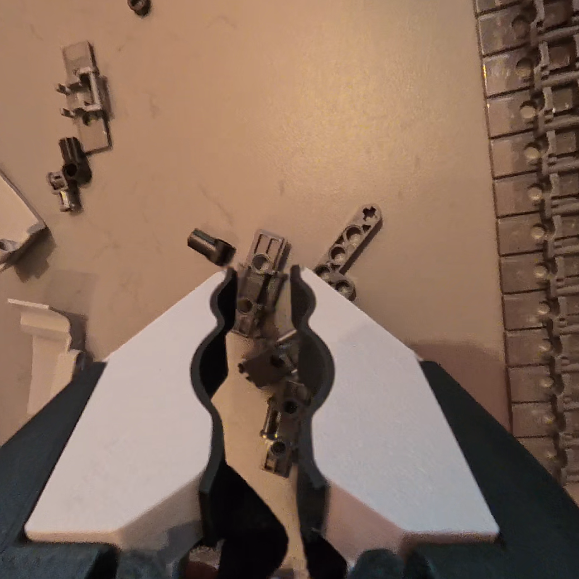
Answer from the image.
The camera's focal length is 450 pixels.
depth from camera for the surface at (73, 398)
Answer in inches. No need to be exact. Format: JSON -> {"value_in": 3}
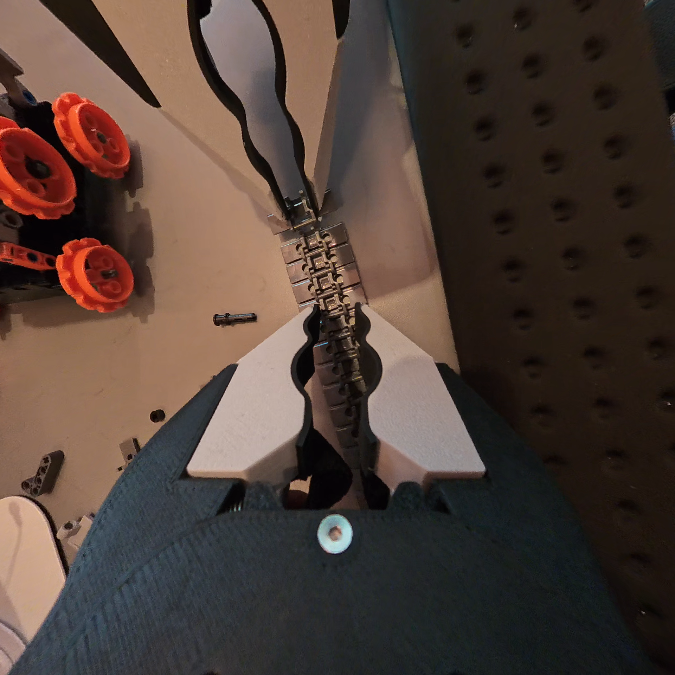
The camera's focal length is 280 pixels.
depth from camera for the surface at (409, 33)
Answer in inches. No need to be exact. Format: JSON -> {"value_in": 5}
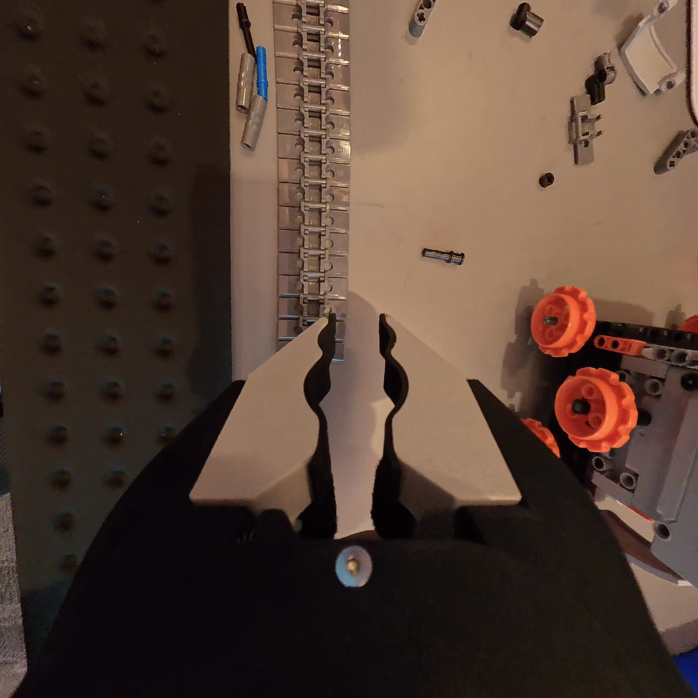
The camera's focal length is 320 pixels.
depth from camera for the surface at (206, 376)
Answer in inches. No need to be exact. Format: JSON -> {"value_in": 6}
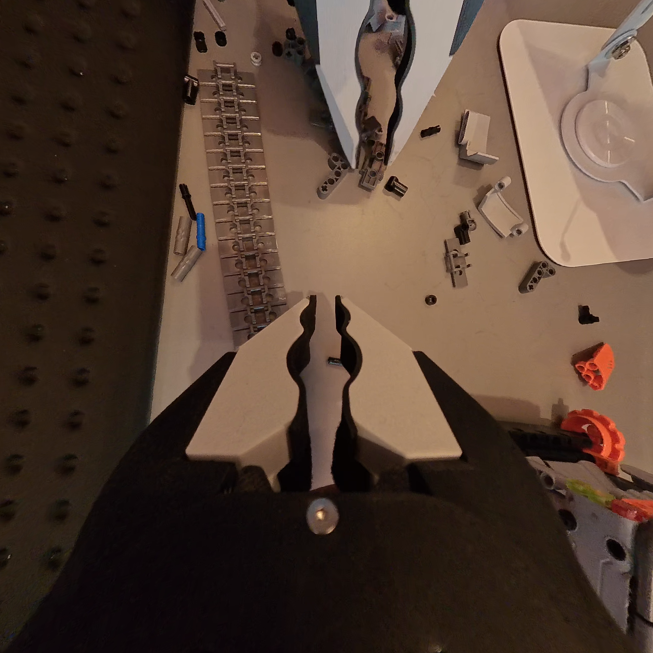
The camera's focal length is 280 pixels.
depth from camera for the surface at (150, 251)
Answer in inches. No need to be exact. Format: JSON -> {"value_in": 6}
